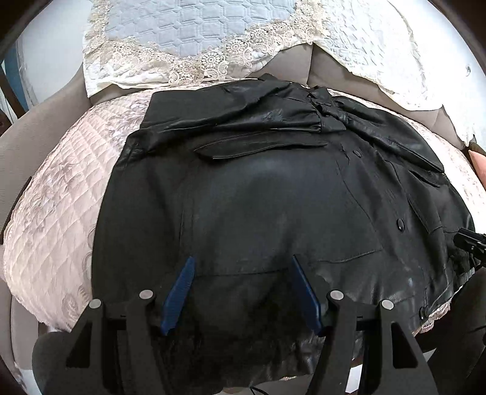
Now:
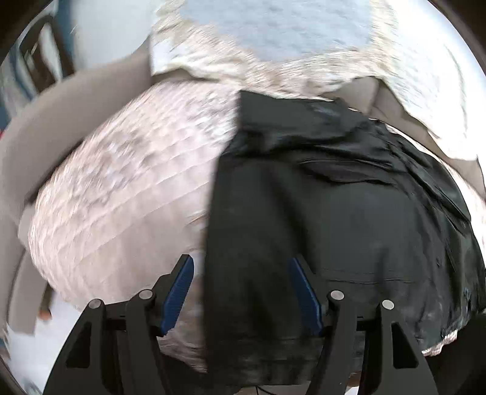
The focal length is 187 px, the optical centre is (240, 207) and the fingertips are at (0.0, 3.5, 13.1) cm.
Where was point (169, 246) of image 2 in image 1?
[78, 254]
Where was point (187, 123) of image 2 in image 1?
[107, 138]
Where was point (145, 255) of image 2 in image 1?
[65, 266]
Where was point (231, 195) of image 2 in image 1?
[115, 201]
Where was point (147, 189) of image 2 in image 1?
[67, 209]
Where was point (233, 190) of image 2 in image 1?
[117, 195]
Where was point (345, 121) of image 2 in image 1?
[252, 92]
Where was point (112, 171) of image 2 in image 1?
[48, 199]
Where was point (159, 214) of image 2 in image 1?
[73, 229]
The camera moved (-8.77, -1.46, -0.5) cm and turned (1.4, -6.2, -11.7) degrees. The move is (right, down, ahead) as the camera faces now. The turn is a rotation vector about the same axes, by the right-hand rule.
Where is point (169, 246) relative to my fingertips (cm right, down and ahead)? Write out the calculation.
Match in image 1: (78, 254)
Lens distortion: too large to triangulate
Depth ≈ 14.3 cm
Right of the camera ≈ -5.8 cm
Down from the camera ≈ 3.2 cm
Offset = (right, down, depth) - fingertips = (-5.8, 3.2, 14.3) - (0.0, 3.5, 13.1) = (-5.8, -0.3, 1.2) cm
Would the fingertips close on that exact spot? no
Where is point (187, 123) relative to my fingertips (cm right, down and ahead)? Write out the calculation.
Match in image 1: (107, 138)
Lens distortion: too large to triangulate
Depth ≈ 26.6 cm
Right of the camera ≈ -8.3 cm
Down from the camera ≈ -13.3 cm
Offset = (right, down, depth) - fingertips = (-8.3, -13.3, 26.6) - (0.0, 3.5, 13.1) = (-8.3, -16.8, 13.5) cm
Would the fingertips close on that exact spot? no
